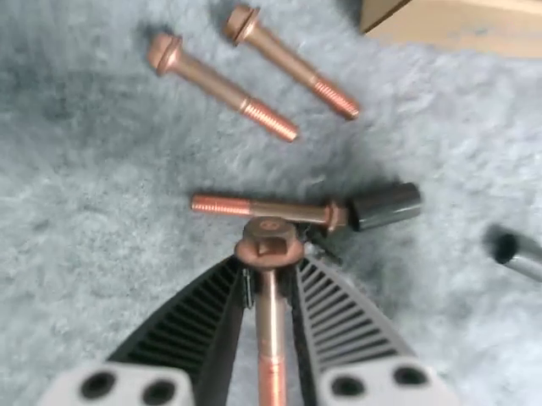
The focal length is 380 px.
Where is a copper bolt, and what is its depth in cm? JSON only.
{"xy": [166, 57], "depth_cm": 15.9}
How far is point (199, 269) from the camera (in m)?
0.185
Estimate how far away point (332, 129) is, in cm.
19.0
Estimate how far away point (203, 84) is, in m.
0.168
